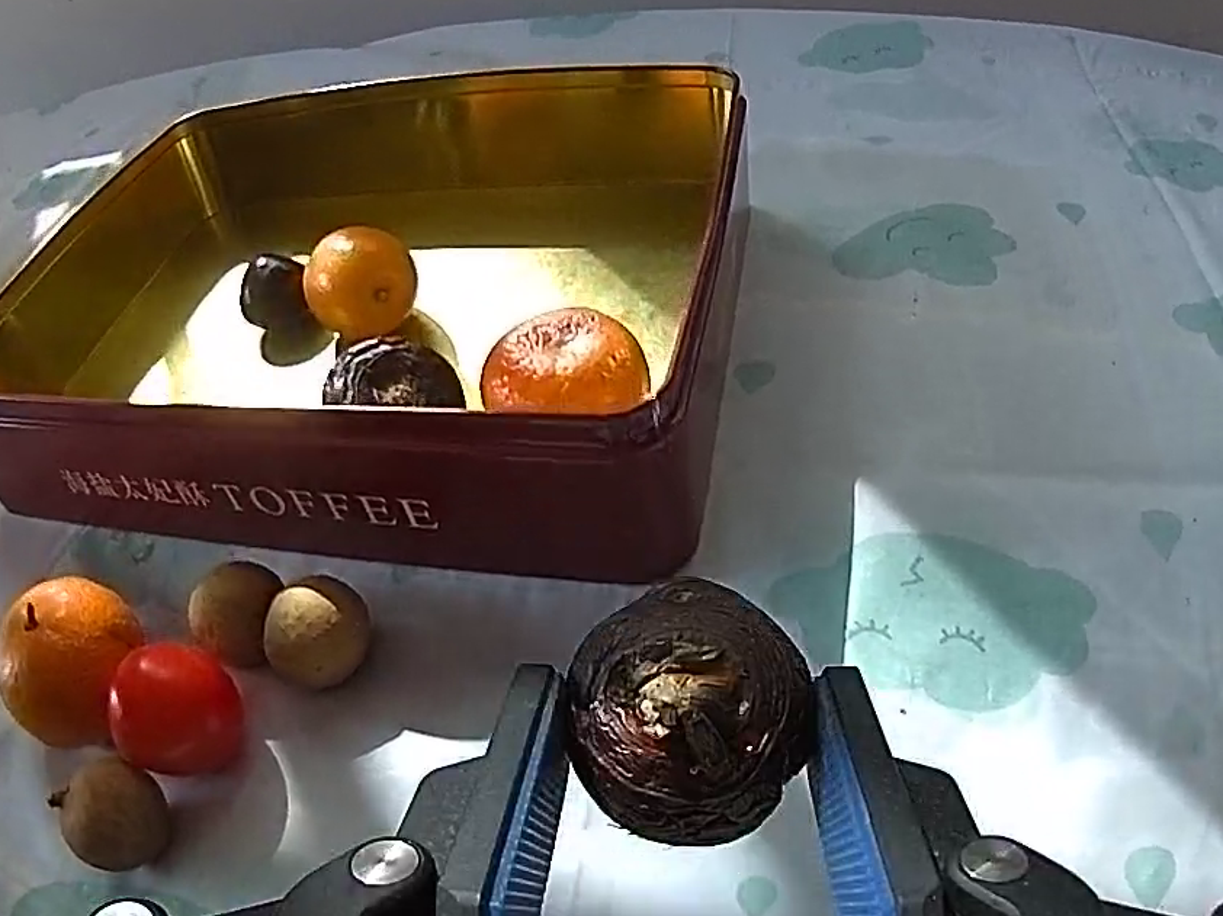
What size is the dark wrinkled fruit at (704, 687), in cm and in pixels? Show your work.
Real size ≈ 3.4 cm
Endpoints: (612, 816), (760, 610)
Size in pixels = √((760 − 612)² + (816 − 610)²) = 254 px
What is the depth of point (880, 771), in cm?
9.3
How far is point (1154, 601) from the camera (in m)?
0.187
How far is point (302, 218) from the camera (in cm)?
33.0
